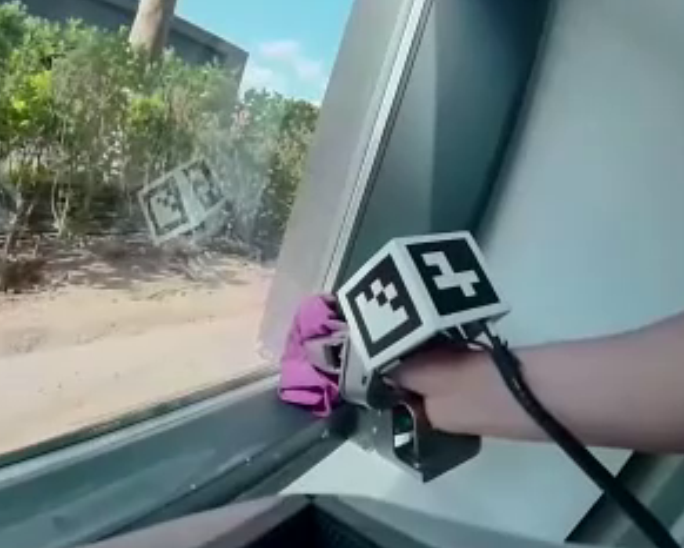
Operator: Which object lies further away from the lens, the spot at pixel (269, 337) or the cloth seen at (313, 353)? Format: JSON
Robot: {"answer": "spot at pixel (269, 337)"}
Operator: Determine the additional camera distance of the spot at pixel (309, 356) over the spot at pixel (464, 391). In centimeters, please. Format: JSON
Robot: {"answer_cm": 12.6}
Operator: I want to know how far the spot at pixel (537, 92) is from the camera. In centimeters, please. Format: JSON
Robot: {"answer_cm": 33.7}
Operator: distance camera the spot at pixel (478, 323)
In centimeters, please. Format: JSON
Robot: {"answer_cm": 20.6}
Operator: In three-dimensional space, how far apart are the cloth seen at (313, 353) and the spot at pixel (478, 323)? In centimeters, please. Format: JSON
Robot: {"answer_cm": 16.9}
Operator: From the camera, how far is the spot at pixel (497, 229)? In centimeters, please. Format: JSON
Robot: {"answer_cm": 36.4}
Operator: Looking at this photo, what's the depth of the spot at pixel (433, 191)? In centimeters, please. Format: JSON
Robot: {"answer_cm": 35.5}
